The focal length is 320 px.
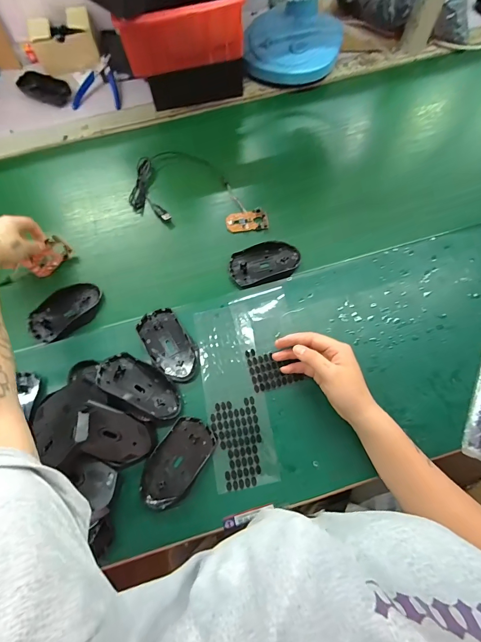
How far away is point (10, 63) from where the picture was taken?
0.716 metres

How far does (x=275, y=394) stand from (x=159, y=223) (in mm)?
356

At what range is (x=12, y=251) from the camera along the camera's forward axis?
1.393 ft

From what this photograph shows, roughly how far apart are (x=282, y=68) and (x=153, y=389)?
663mm

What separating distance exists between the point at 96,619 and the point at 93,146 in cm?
71.1

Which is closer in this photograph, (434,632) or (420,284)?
(434,632)

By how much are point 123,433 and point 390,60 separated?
2.890 feet

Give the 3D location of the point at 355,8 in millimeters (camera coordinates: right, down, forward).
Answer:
(270, -733, 760)

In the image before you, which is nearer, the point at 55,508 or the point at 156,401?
the point at 55,508

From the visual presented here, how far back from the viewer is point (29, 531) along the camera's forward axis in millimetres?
200

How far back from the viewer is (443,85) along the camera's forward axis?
1.362 metres

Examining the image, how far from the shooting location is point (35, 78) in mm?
673

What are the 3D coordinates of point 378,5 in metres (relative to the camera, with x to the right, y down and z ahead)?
(0.293, -0.672, 0.689)

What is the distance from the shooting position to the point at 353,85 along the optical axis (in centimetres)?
85.1

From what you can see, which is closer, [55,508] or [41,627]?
[41,627]

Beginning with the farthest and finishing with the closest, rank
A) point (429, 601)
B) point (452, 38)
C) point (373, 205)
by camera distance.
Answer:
point (373, 205), point (452, 38), point (429, 601)

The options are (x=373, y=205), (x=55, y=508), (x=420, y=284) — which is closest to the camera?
(x=55, y=508)

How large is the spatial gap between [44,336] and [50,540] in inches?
14.00

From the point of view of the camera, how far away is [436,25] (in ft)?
2.209

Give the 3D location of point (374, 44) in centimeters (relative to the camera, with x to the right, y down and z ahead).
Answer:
(28.7, -59.0, 69.1)

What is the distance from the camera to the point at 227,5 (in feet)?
1.623

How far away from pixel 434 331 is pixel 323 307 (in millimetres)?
160

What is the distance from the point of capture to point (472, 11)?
0.761 m
